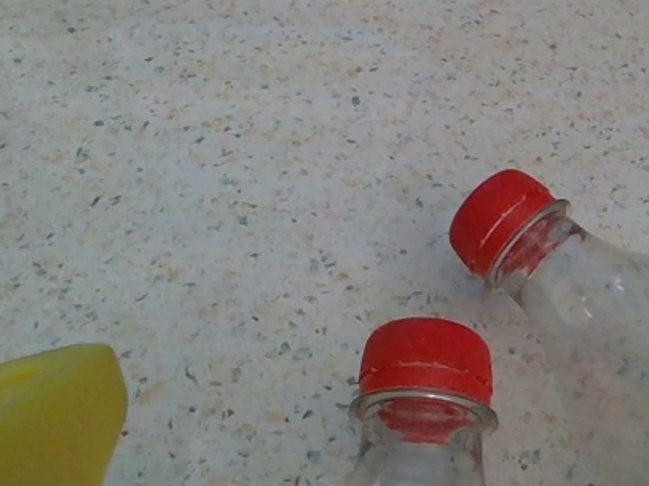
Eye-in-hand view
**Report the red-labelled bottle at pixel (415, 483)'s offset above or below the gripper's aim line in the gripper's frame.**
down by 4.8 centimetres

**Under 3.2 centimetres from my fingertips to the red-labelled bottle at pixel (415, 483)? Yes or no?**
no

